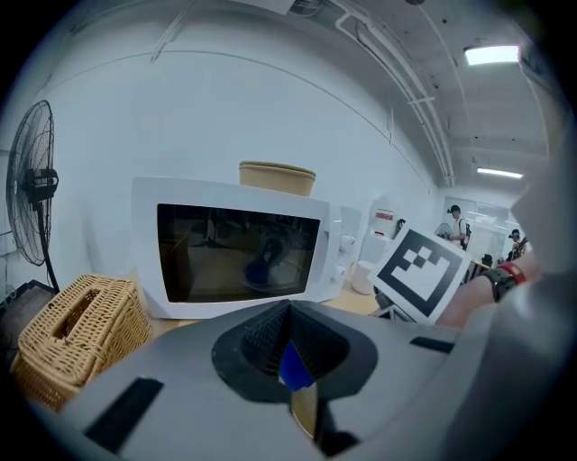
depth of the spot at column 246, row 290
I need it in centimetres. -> Approximately 23.4 centimetres.
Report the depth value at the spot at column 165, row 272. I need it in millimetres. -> Approximately 167 millimetres.
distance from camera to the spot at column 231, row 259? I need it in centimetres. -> Approximately 21.1 centimetres.
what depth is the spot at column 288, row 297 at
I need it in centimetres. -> Approximately 27.6 centimetres.
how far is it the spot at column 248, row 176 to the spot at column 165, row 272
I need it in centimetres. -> Approximately 22.8 centimetres.
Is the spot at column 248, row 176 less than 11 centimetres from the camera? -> No.
